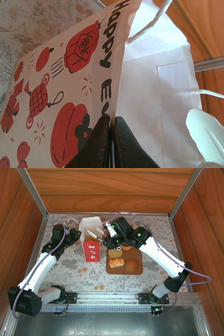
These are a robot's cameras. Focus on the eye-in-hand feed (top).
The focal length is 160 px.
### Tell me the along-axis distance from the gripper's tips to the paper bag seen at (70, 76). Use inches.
Approx. 2.3 inches.

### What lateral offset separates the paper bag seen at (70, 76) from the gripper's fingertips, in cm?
I'd say 3.7 centimeters left.

